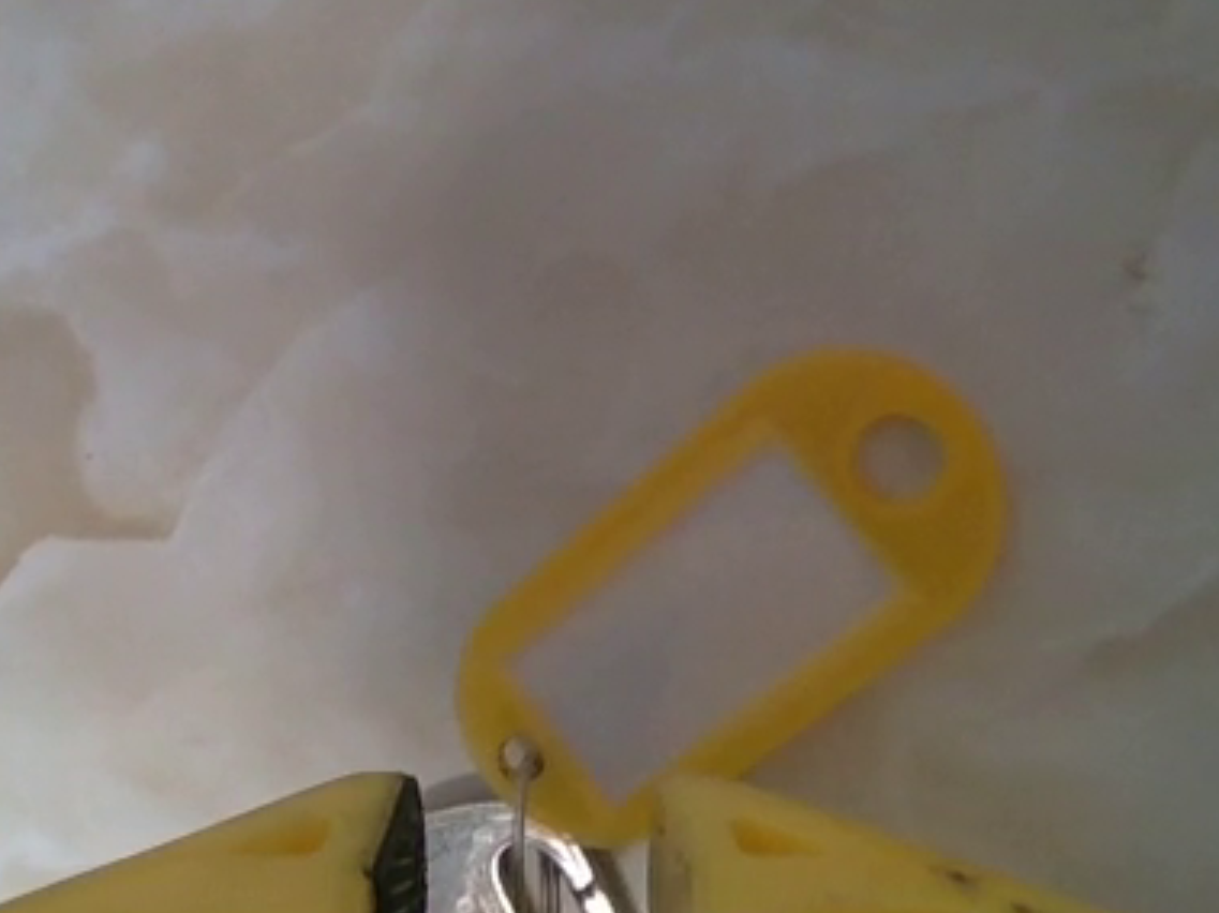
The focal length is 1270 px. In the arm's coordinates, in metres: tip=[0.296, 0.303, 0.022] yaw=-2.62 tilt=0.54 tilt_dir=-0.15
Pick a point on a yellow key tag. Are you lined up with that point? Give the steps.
Yellow key tag: pixel (734, 596)
Where the gripper would land: (591, 772)
Error right in the picture ≈ 0.011 m
Error up in the picture ≈ 0.015 m
Picture right, in the arm's axes = (cos(yaw), sin(yaw)) = (cos(-2.62), sin(-2.62)) = (-0.867, -0.498)
Picture up, in the arm's axes = (-sin(yaw), cos(yaw)) = (0.498, -0.867)
Move = error right × picture right + error up × picture up = 0.011 × (-0.867, -0.498) + 0.015 × (0.498, -0.867) = (-0.002, -0.018) m
Goal = tip + move = (0.296, 0.303) + (-0.002, -0.018) = (0.294, 0.285) m
Length of the move = √((-0.002)² + (-0.018)²) = 0.018 m
Lined up (within 0.02 m)? 0.018 < 0.02, so yes
